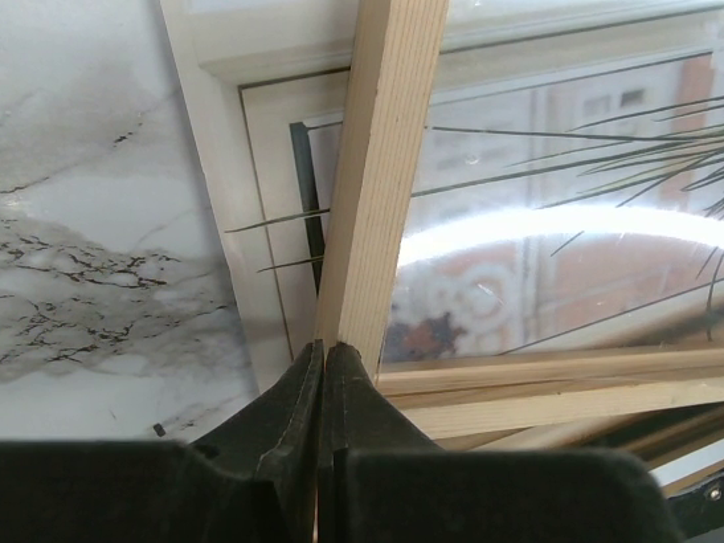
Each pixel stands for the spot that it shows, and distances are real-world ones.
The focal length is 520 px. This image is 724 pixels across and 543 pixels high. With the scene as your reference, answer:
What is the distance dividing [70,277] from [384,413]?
0.10 metres

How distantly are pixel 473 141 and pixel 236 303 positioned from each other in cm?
8.9

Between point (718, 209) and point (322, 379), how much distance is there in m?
0.19

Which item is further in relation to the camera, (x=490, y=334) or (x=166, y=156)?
(x=490, y=334)

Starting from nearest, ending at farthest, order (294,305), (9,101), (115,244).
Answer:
1. (9,101)
2. (115,244)
3. (294,305)

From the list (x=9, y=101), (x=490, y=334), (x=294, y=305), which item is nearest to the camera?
(x=9, y=101)

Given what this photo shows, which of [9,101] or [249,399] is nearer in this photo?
[9,101]

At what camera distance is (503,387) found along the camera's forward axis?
0.645 ft

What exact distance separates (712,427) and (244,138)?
0.977 ft

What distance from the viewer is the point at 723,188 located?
0.696ft

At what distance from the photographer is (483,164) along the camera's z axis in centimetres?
16.6

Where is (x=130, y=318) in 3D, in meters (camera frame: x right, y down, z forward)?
(-0.068, 0.014, 0.150)

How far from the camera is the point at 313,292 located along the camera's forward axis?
167 mm

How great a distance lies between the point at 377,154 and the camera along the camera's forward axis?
134 mm

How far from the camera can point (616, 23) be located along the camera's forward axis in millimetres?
164

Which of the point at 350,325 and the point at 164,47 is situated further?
the point at 350,325

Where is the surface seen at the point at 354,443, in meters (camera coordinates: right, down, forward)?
(-0.001, 0.026, 0.077)

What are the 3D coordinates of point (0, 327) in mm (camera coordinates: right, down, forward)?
(-99, 15, 138)

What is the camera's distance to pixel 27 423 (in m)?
0.15

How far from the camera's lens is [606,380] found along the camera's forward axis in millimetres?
210

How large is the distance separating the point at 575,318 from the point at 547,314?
15 millimetres

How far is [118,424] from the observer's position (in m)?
0.16
